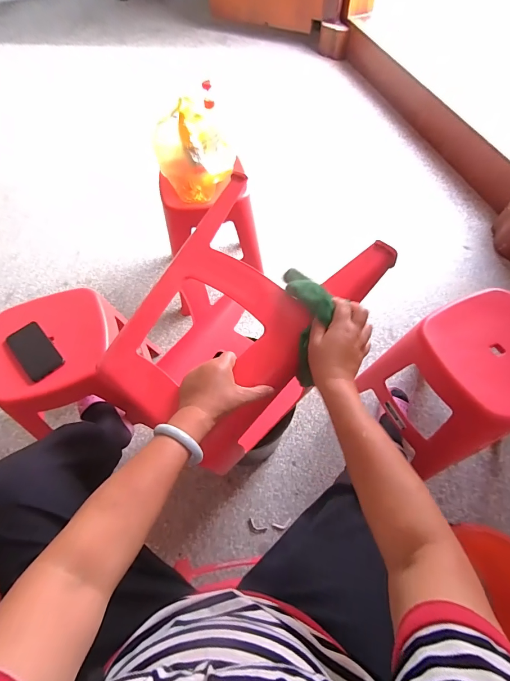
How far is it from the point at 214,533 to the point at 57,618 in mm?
805

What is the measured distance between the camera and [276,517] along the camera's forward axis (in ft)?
3.329

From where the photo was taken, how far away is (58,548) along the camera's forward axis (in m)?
0.315

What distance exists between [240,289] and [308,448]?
73.2 cm

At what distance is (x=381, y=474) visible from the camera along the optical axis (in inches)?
15.45

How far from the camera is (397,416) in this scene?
0.965 m

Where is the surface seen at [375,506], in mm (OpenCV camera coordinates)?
(134, 185, 382)

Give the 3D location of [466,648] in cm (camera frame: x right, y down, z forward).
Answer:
(14.4, 21.1, 23.5)

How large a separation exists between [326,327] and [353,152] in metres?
1.632

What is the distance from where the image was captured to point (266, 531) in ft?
3.261

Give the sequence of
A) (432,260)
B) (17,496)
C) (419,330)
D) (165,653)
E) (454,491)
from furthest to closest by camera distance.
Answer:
(432,260) > (454,491) > (419,330) > (17,496) > (165,653)

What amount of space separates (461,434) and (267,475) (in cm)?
56.0

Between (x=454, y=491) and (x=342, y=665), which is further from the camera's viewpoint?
(x=454, y=491)

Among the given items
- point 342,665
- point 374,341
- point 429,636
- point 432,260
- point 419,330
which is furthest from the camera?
point 432,260

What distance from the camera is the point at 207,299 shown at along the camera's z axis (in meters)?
0.860

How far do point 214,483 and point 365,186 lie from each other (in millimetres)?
1539

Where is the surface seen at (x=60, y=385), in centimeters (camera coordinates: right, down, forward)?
(-44.3, 10.3, 76.1)

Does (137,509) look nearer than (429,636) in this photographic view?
No

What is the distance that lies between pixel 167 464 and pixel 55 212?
1.680 m

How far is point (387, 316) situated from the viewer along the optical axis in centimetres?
129.8

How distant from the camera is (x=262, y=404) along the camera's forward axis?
0.577 metres

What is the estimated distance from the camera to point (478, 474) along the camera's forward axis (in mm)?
1065
